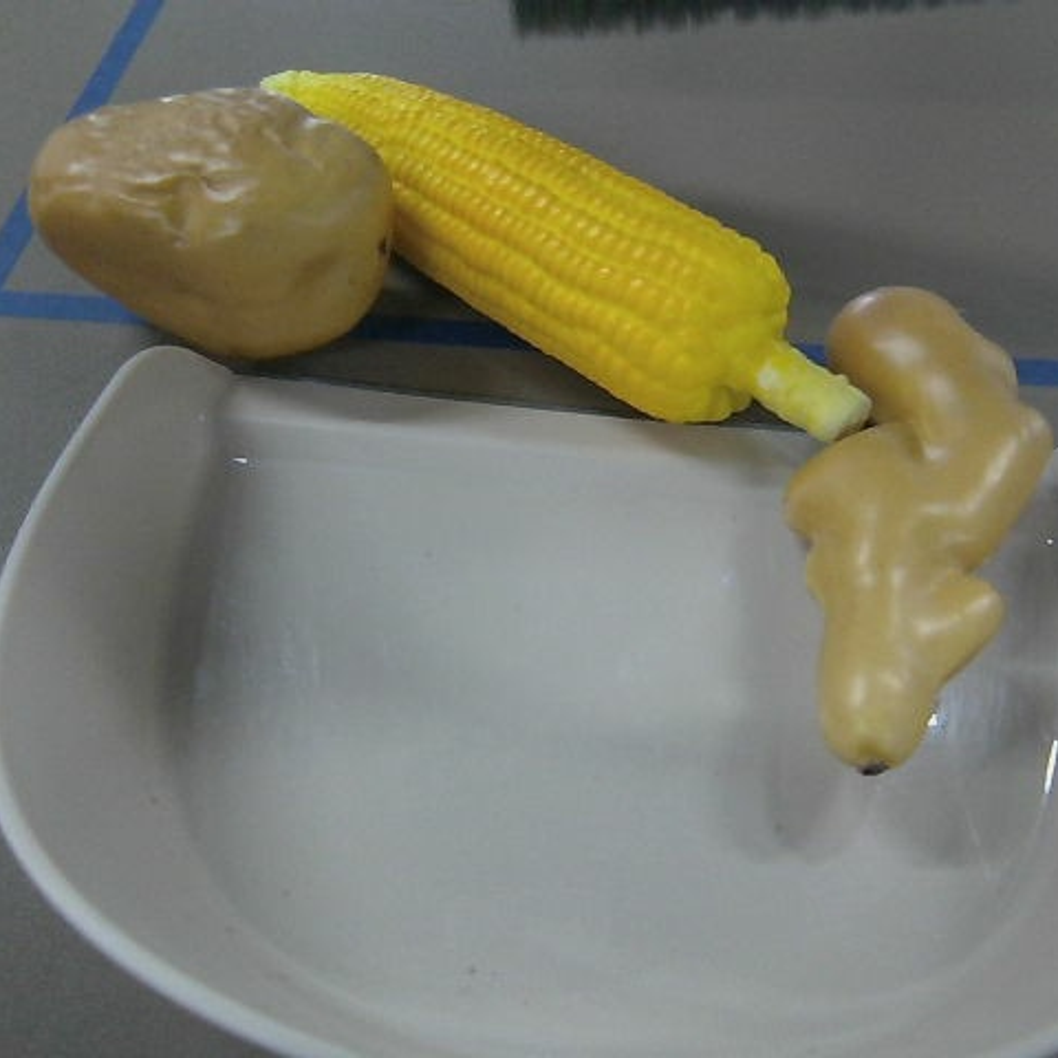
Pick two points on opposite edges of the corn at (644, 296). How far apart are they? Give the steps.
Real size ≈ 14.4 cm
Opposite edges: (375, 149), (863, 417)
Size in pixels = √((863 − 375)² + (417 − 149)²) = 557 px
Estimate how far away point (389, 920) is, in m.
0.196
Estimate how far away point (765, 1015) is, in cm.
18.8
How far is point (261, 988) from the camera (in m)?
0.183
